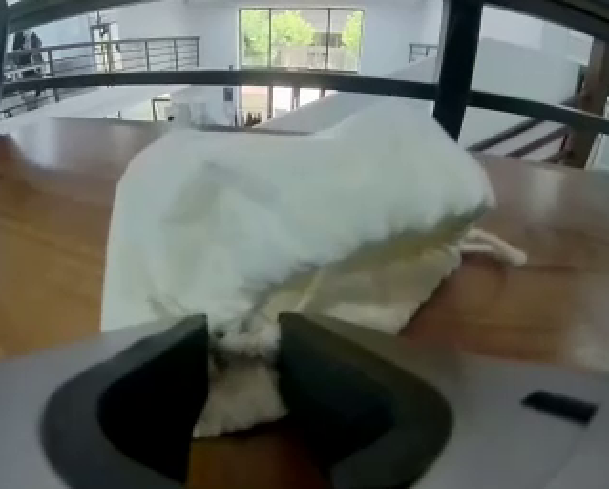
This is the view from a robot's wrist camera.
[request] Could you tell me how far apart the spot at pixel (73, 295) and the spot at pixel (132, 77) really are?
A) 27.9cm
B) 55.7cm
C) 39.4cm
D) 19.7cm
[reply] B
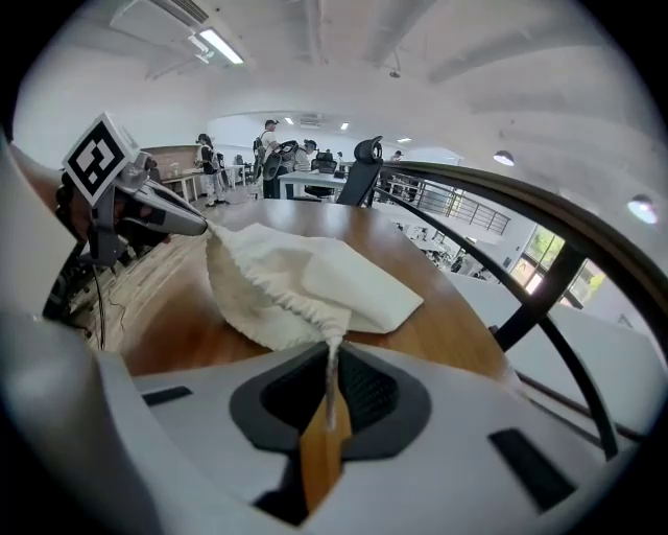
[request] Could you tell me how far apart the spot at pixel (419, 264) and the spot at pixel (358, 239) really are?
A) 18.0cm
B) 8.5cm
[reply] A
